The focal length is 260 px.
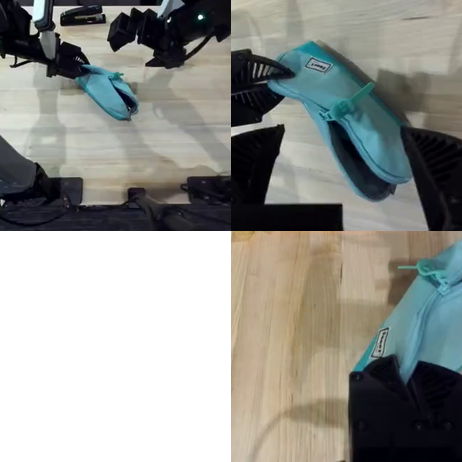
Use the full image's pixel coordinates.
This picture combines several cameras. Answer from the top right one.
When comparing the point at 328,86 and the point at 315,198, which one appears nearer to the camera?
the point at 328,86

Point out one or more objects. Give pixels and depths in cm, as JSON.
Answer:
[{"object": "bag", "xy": [350, 123], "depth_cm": 29.6}]

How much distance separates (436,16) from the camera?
0.296 metres

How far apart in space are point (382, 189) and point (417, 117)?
0.334ft

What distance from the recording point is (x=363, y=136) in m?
0.295

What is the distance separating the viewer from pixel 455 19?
0.288m

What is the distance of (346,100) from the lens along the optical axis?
29.1 cm

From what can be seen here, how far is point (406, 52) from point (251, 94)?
0.642ft

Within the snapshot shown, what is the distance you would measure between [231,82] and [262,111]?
4.9 cm

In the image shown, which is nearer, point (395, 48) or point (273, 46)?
point (395, 48)

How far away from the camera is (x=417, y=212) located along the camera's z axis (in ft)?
1.229

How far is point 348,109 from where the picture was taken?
29.0cm

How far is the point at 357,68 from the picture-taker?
360 mm

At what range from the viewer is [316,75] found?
1.069ft

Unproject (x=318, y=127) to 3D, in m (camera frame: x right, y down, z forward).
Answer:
(-0.033, 0.014, 0.311)

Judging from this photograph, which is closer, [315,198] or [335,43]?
[335,43]

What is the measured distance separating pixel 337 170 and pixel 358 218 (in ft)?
0.283

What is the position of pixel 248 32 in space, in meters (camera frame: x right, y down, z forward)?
(-0.168, -0.142, 0.438)
